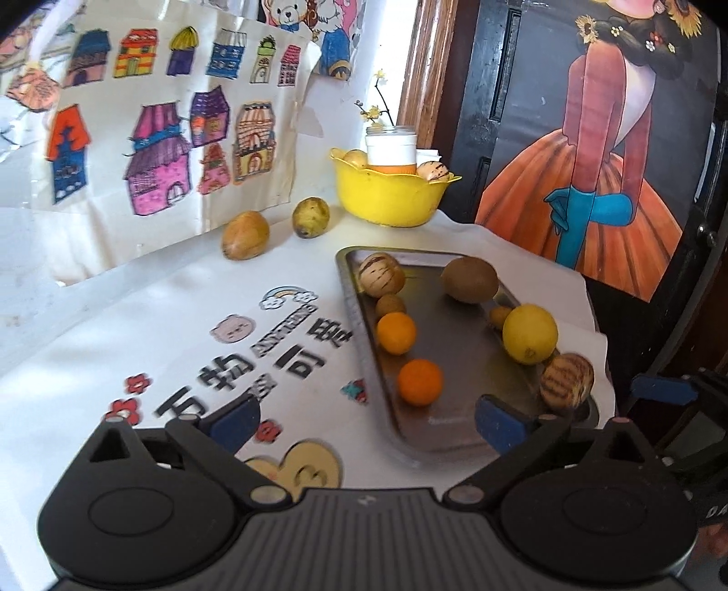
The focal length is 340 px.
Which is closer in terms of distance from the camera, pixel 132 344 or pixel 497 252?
pixel 132 344

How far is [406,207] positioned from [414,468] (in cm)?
39.3

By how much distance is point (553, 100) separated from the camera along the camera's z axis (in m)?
0.594

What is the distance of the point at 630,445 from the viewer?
0.215 feet

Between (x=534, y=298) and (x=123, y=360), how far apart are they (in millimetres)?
477

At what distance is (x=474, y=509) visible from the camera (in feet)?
0.183

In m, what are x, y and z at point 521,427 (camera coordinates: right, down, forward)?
(0.048, 0.035, 0.094)

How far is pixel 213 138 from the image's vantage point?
0.305m

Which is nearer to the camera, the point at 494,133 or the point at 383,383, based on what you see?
the point at 383,383

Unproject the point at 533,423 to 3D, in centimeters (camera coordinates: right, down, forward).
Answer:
(5.2, 3.3, 9.2)

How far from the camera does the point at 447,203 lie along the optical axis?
2.752 feet

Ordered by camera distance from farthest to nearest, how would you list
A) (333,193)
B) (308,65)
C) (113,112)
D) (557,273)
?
(333,193) > (557,273) > (308,65) > (113,112)

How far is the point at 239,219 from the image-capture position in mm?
359

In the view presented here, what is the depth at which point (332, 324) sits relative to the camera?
309 millimetres

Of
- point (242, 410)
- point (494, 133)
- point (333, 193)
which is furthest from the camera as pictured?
point (494, 133)

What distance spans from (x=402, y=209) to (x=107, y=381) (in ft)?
1.453

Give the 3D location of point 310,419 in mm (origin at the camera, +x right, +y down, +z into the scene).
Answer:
(-38, 69, 219)

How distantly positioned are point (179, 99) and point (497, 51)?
2.401 feet

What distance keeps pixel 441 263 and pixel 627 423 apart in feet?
1.266

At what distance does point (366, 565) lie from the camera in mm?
42

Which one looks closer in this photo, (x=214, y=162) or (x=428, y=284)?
(x=214, y=162)

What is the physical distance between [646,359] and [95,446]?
1.251m

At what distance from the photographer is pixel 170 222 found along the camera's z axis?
301 mm
